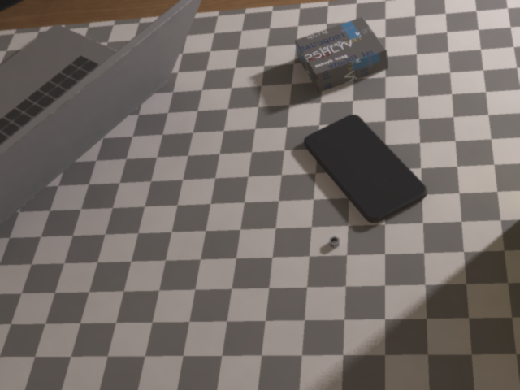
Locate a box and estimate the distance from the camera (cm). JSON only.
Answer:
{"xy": [341, 54], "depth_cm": 96.8}

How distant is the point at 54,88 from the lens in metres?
1.048

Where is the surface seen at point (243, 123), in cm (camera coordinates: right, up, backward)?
(-1.9, 8.3, -96.2)

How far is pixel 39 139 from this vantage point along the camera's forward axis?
78.9 cm

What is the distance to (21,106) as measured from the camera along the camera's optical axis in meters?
1.036

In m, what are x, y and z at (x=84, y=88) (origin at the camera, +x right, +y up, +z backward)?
(-0.165, 0.099, -0.778)

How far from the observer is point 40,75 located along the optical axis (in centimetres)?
107.4

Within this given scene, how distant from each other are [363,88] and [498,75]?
0.152m

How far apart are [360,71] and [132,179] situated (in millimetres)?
291

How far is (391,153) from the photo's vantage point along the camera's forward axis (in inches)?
34.57

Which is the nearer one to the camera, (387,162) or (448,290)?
(448,290)

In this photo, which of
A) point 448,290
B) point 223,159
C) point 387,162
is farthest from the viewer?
point 223,159

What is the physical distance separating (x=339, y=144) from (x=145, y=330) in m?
0.289

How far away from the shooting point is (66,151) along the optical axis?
907 mm

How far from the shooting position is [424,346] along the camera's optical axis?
72.9 cm

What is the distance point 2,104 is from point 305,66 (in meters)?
0.384

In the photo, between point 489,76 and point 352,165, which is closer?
point 352,165

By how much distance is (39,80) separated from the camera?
3.498 feet
